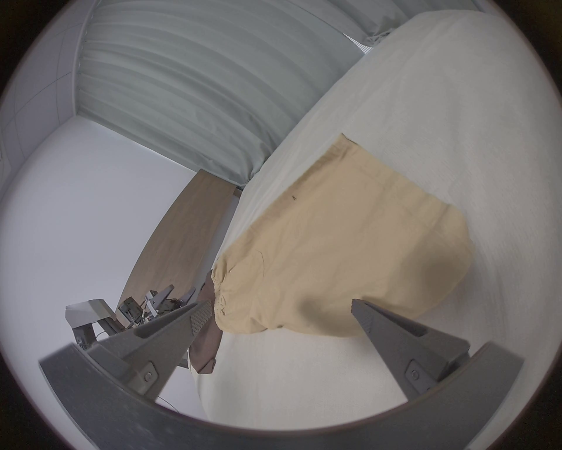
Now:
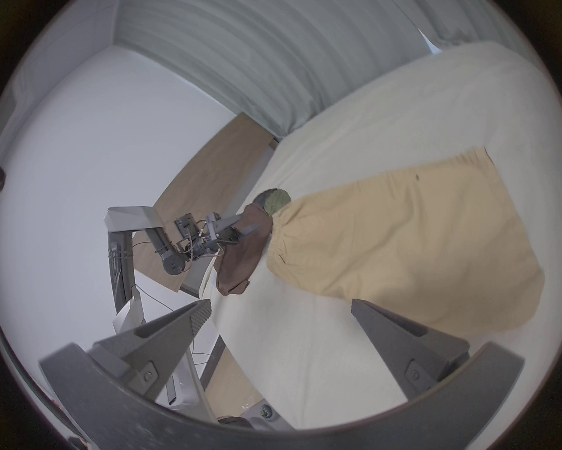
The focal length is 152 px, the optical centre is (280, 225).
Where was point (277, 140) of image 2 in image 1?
[241, 188]
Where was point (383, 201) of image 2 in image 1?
[306, 285]
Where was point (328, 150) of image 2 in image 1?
[273, 198]
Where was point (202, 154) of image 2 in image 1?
[167, 220]
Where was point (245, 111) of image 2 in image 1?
[203, 167]
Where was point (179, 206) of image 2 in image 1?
[151, 278]
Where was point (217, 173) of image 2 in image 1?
[184, 237]
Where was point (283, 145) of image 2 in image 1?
[244, 193]
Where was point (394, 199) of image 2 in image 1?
[318, 283]
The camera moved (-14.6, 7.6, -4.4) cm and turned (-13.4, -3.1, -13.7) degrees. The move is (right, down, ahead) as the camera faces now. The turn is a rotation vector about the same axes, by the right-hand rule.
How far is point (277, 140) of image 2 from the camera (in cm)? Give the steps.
Match in image 1: (241, 188)
Lens distortion: too large to triangulate
Depth by eye ~ 135.5 cm
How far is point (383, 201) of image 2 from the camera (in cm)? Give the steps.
Match in image 1: (306, 285)
Lens distortion: too large to triangulate
Depth by eye ~ 22.3 cm
